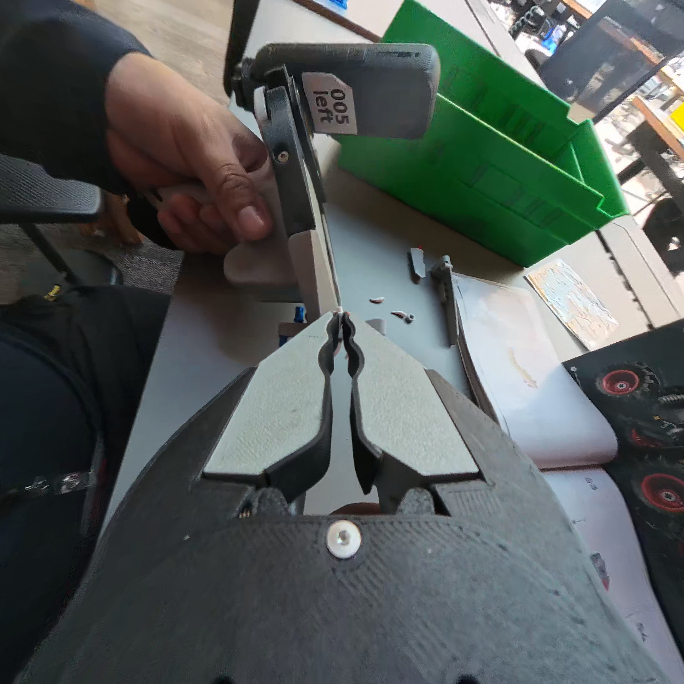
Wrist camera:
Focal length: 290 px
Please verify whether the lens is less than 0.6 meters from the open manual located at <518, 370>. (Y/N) Y
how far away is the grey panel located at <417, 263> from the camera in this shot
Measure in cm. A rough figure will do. 28 centimeters
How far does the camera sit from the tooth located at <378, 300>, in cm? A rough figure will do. 25 centimeters
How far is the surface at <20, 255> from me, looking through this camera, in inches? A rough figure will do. 34 inches
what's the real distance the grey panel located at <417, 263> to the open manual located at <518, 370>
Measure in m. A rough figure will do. 0.14 meters
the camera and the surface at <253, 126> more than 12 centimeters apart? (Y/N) Y
